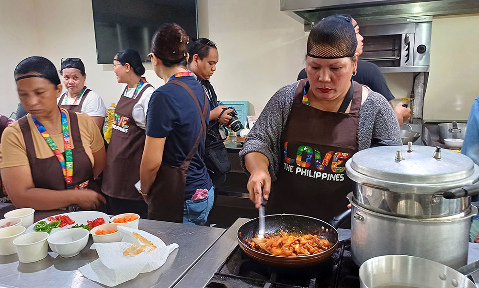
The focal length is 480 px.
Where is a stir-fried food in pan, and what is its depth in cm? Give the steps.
Pixel: (293, 245)
Edges: (247, 241), (332, 245)
Span in pixels = √((332 - 247)² + (245 - 241)²) = 85 px
Actual span ≈ 24.0 cm
Depth = focal length × actual span / span in pixels = 480 × 24.0 / 85 = 135.5 cm
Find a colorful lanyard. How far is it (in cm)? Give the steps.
Pixel: (54, 148)
Edges: (32, 115), (72, 183)
Span in pixels = √((72 - 32)² + (183 - 115)²) = 79 px
Actual span ≈ 32.1 cm
Depth = focal length × actual span / span in pixels = 480 × 32.1 / 79 = 195.0 cm
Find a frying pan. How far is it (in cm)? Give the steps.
Pixel: (292, 228)
Edges: (238, 241), (336, 233)
Span in pixels = √((336 - 238)² + (241 - 233)²) = 98 px
Actual span ≈ 30.7 cm
Depth = focal length × actual span / span in pixels = 480 × 30.7 / 98 = 150.4 cm
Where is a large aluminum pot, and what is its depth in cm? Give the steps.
Pixel: (410, 235)
Edges: (351, 232), (468, 239)
Span in pixels = √((468 - 351)² + (239 - 232)²) = 117 px
Actual span ≈ 29.2 cm
Depth = focal length × actual span / span in pixels = 480 × 29.2 / 117 = 119.8 cm
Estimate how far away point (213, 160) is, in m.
2.66
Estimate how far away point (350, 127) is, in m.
1.75
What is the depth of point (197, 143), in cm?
217.5
